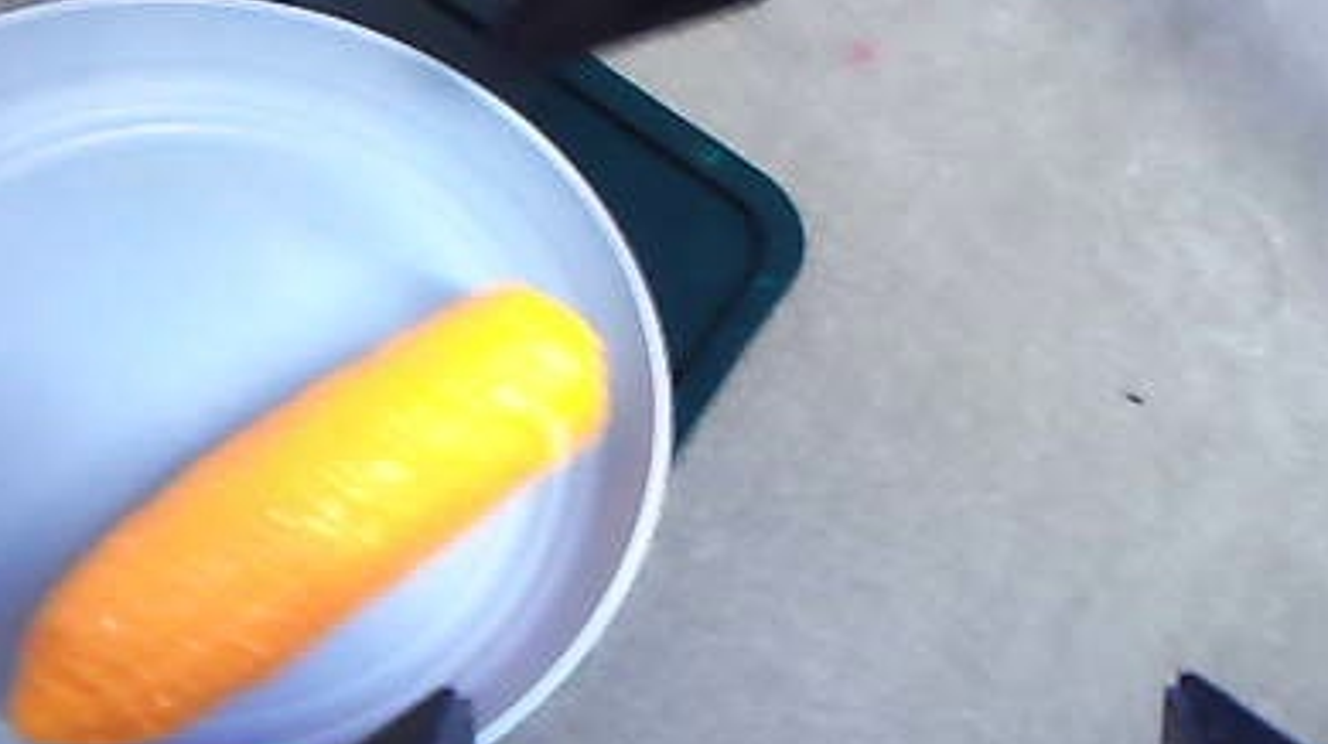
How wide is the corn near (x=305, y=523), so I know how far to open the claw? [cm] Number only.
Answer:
4.6
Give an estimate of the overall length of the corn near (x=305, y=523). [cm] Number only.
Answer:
14.5
